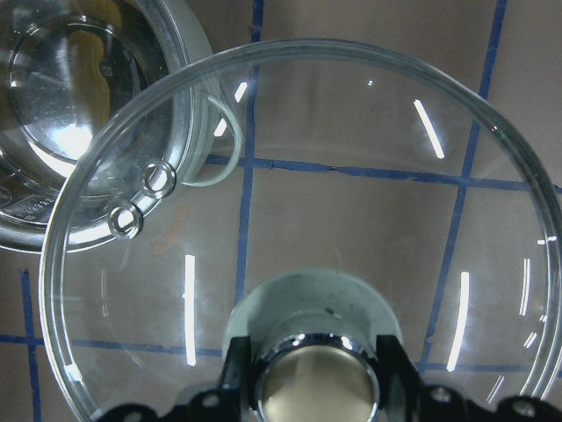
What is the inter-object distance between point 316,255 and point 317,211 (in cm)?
5.3

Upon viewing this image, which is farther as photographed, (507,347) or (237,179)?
(507,347)

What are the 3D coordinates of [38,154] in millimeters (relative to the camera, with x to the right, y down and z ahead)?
(-236, -55, 393)

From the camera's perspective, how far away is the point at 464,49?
1.351 ft

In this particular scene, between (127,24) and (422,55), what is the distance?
0.284 metres

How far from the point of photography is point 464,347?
0.509m

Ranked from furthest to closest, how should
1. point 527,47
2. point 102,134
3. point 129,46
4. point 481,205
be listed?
1. point 481,205
2. point 527,47
3. point 129,46
4. point 102,134

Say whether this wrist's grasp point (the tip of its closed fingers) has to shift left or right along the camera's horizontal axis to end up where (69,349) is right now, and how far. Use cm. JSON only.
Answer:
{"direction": "left", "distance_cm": 11.6}

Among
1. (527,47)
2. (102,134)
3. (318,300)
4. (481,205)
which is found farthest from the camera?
(481,205)

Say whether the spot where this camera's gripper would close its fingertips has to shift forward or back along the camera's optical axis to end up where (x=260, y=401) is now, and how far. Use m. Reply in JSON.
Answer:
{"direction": "back", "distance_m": 0.029}

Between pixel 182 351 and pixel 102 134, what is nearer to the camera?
pixel 102 134

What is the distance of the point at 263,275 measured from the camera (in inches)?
18.77

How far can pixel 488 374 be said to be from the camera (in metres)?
0.518

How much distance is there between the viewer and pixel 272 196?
17.74 inches

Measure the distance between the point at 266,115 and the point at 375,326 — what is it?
0.311 meters

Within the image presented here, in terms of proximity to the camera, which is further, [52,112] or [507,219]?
[507,219]

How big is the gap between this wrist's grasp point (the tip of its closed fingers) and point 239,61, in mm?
128

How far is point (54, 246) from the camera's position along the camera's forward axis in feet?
0.629

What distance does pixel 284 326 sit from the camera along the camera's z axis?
14.2cm

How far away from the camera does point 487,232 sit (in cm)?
46.7

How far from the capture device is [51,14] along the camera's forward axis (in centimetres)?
35.5

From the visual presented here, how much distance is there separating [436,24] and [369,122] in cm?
11.4

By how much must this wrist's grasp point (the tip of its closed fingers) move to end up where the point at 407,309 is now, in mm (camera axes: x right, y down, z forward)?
(139, 61, 333)

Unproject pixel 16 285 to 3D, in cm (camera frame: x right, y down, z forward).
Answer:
(-31.0, 8.6, 47.3)

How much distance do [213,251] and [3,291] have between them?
0.255m

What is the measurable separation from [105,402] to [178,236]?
9.08 inches

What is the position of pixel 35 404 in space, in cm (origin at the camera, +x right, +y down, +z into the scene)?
(-31.6, 24.7, 51.7)
